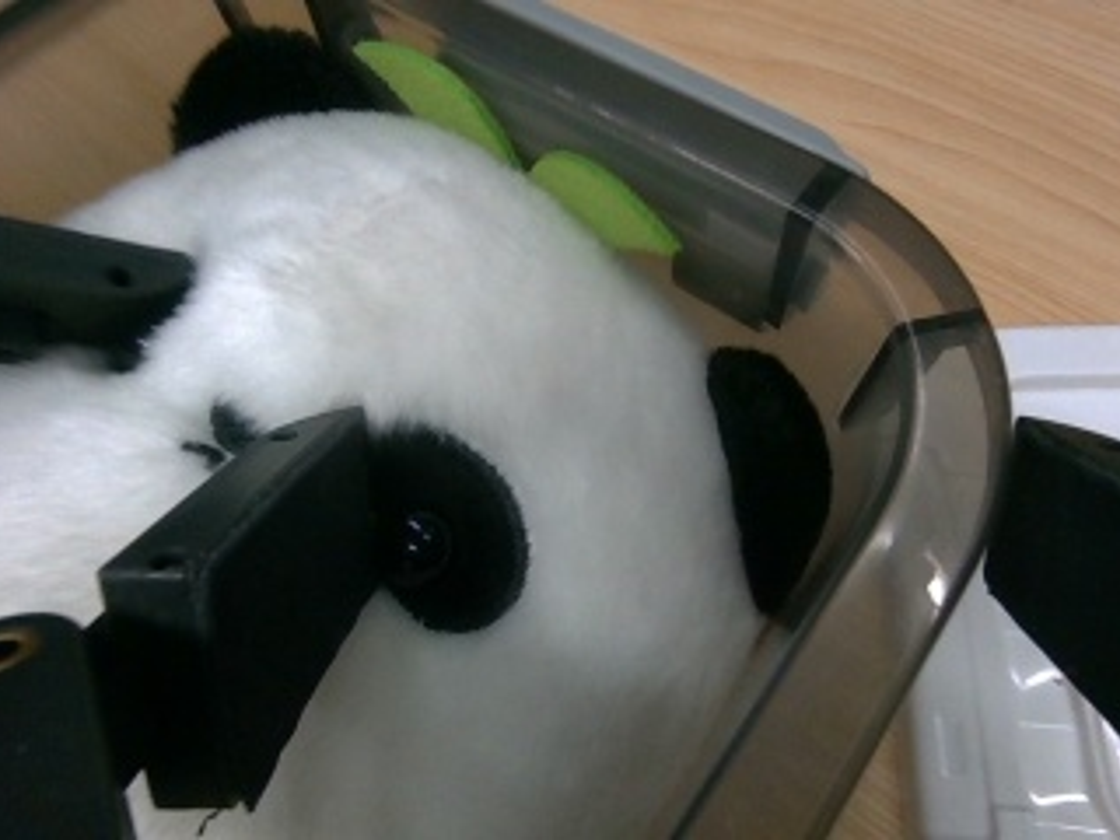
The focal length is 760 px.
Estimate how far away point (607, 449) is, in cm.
9.7
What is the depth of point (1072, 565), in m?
0.078
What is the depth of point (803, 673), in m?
0.074
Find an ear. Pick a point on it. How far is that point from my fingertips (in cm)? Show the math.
Where the fingertips would meet: at (664, 463), depth ~ 11.2 cm
Ear: at (771, 439), depth ~ 10.4 cm
Ahead = object depth - fingertip depth = 10.4 - 11.2 = -0.8 cm
Right of the fingertips ~ 1.4 cm
Down from the fingertips ~ -0.4 cm
Total distance = sqrt(ahead**2 + right**2 + down**2) = sqrt((-0.8)**2 + 1.4**2 + (-0.4)**2) = 1.7 cm
